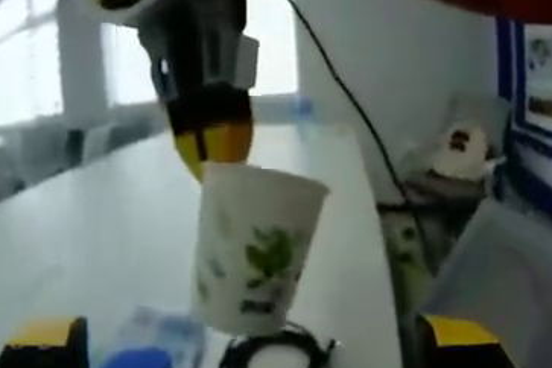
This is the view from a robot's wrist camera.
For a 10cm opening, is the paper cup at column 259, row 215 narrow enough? yes
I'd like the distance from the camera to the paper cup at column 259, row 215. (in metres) Approximately 0.145m.
